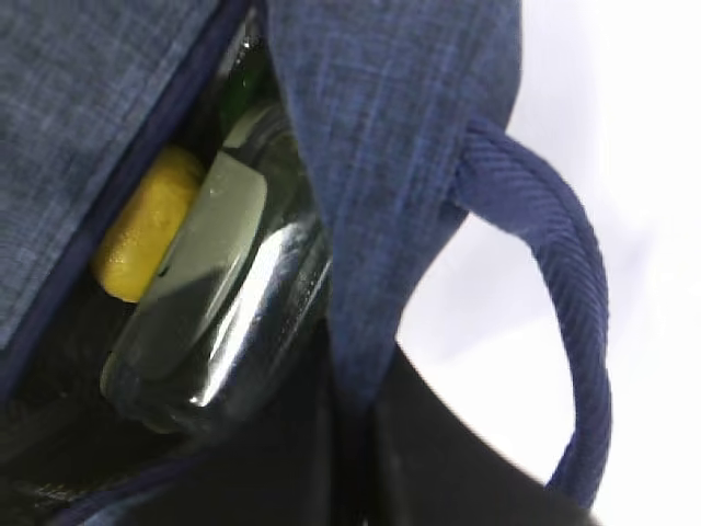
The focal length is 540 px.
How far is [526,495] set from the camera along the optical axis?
0.200ft

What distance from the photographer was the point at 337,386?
9.2 cm

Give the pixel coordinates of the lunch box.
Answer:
(225,308)

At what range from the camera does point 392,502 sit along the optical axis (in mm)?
61

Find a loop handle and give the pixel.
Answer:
(560, 285)

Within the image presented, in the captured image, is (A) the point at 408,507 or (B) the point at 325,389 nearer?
(A) the point at 408,507

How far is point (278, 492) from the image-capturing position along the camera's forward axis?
6.2cm

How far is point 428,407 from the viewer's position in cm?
8.3

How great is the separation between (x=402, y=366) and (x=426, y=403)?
1.3 centimetres

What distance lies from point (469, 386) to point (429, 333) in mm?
34

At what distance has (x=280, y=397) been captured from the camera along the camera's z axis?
0.086 metres

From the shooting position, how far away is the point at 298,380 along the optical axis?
9.1 cm

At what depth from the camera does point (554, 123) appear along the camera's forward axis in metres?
0.231

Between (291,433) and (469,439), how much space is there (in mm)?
25

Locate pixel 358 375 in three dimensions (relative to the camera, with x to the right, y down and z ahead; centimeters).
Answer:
(0.1, 2.4, 9.6)

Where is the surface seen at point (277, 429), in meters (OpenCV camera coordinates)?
(-0.011, 0.027, 0.077)

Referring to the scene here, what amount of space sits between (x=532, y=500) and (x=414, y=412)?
0.081 ft

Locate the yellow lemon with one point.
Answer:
(149, 225)

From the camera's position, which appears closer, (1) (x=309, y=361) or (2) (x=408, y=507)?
(2) (x=408, y=507)
